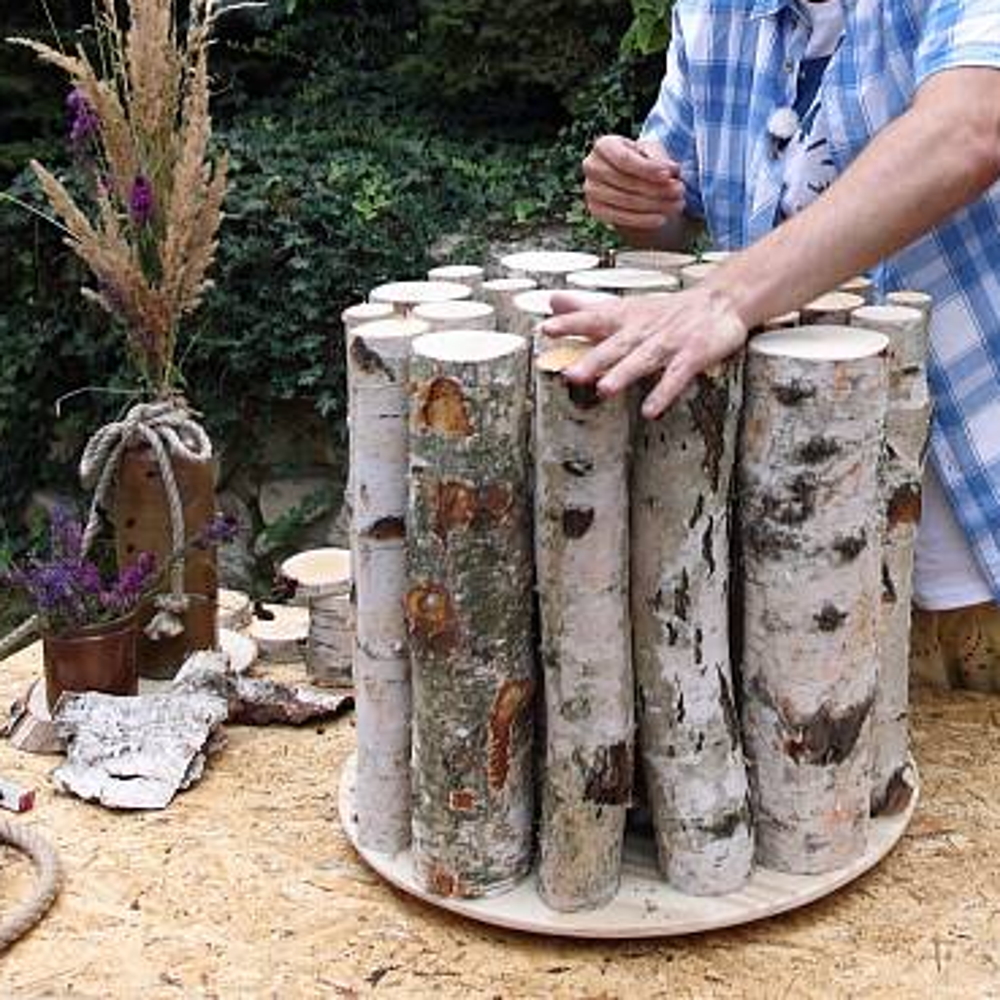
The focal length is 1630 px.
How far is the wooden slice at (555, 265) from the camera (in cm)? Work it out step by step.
Opposite edges: (498, 264), (599, 264)
True size ≈ 13.0 cm
Size in pixels = 599 - 498 = 101 px
Depth = focal length * true size / size in pixels = 1630 * 13.0 / 101 = 209.8 cm
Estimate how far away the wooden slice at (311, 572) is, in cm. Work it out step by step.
Opposite edges: (279, 572), (352, 572)
True size ≈ 10.6 cm
Size in pixels = 352 - 279 = 73 px
Depth = focal length * true size / size in pixels = 1630 * 10.6 / 73 = 236.7 cm
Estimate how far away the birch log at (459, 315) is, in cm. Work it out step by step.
Opposite edges: (412, 315), (495, 314)
True size ≈ 9.4 cm
Size in pixels = sqrt((495 - 412)^2 + (315 - 314)^2) = 83 px
Depth = focal length * true size / size in pixels = 1630 * 9.4 / 83 = 184.6 cm
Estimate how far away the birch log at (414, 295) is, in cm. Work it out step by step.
Opposite edges: (367, 298), (472, 292)
True size ≈ 13.1 cm
Size in pixels = sqrt((472 - 367)^2 + (298 - 292)^2) = 105 px
Depth = focal length * true size / size in pixels = 1630 * 13.1 / 105 = 203.4 cm
